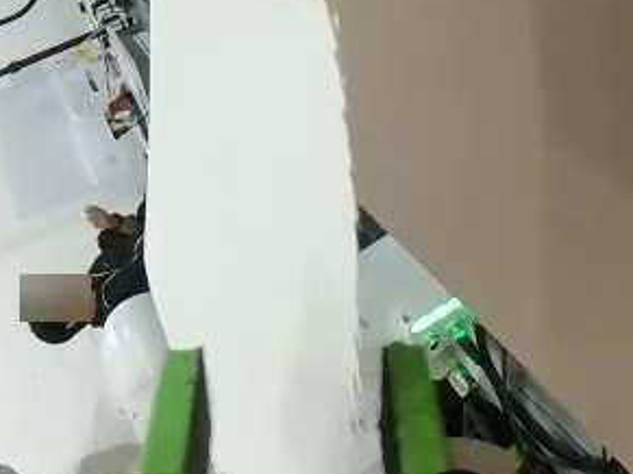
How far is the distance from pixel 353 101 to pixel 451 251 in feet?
0.418

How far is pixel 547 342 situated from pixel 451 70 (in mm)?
157

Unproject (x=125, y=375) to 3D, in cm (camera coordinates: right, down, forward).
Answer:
(-19.3, 14.2, 77.9)

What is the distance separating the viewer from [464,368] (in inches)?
32.39

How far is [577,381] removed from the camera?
15.93 inches

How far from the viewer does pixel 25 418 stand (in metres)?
2.860

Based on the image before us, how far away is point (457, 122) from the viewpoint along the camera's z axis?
41.0cm

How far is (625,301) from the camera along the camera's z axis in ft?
1.084

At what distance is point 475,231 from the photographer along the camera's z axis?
0.448 m

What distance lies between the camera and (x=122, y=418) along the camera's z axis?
0.789 meters

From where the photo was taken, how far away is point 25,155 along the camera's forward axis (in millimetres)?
2691

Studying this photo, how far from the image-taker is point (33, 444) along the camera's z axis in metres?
2.784

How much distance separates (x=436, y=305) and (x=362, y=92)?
336 millimetres

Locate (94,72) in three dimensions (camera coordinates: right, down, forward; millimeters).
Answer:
(-738, -539, 2513)

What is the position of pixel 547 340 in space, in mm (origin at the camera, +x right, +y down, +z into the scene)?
(126, 58, 419)
